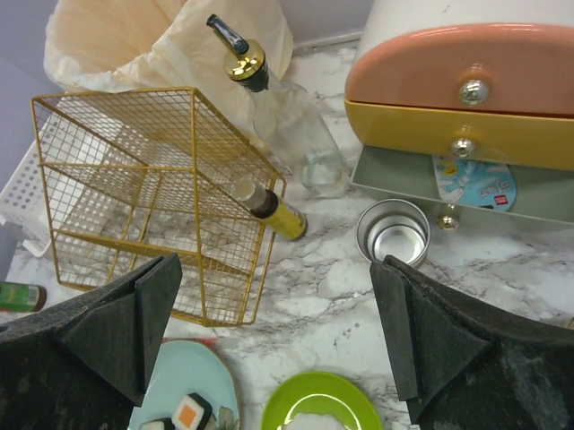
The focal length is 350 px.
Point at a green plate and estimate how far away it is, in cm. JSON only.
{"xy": [321, 393], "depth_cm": 42.2}
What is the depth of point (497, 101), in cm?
26.4
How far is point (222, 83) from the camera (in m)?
0.413
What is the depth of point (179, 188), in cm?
61.1
